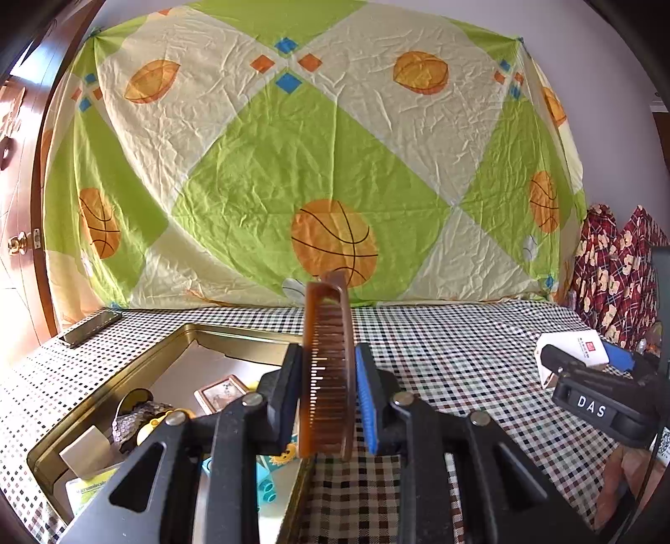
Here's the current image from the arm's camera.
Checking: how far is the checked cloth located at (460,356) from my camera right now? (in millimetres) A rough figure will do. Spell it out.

Three hundred nineteen millimetres

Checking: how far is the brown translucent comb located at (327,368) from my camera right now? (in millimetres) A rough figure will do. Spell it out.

One hundred twelve millimetres

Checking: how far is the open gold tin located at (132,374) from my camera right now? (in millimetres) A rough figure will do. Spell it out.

One hundred ninety-seven millimetres

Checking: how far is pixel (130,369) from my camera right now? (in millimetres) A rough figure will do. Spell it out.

One hundred ninety-four millimetres

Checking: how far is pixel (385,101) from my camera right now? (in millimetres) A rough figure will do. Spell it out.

Three hundred seventy-six millimetres

